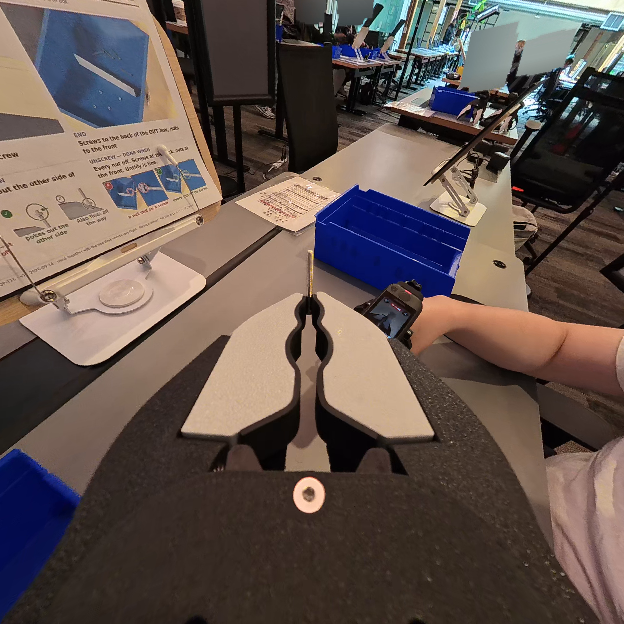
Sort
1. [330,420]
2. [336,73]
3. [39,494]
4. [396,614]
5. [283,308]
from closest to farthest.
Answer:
[396,614] < [330,420] < [283,308] < [39,494] < [336,73]

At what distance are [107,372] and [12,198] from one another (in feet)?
0.709

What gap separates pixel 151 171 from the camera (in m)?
0.319

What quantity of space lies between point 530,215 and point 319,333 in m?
1.993

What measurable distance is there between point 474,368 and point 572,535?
22.4cm

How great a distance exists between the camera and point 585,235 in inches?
103.08

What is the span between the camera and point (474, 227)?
88.1 centimetres

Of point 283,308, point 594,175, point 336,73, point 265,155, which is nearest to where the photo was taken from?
point 283,308

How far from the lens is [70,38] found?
240 mm

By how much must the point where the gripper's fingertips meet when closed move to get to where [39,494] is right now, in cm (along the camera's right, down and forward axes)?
(-23.5, 16.6, 8.2)

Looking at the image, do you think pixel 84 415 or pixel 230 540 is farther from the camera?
pixel 84 415

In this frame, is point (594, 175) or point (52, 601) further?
point (594, 175)

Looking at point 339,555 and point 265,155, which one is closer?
point 339,555

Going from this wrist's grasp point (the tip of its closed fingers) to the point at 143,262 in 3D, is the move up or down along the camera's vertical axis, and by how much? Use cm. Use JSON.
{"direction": "up", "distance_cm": 8.0}

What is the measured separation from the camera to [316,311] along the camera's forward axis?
119 millimetres

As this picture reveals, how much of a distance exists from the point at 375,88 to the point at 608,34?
3739 mm

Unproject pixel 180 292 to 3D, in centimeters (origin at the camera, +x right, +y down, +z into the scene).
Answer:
(-22.8, -3.4, 45.3)

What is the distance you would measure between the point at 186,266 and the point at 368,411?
1.672 ft

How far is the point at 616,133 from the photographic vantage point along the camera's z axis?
142.7 cm

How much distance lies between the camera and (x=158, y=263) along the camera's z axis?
1.611 feet

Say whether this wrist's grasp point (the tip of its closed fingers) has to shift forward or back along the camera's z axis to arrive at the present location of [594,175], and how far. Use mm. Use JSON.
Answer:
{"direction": "forward", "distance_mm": 1429}

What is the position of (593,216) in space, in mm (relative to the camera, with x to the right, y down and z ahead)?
(3217, -1089, 2988)

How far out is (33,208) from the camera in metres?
0.241

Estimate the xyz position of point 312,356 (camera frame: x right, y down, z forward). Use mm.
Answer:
(1, 70, 414)

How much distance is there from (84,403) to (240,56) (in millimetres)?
934

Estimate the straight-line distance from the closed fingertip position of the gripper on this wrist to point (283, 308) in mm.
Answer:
35

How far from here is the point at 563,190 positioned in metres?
1.702
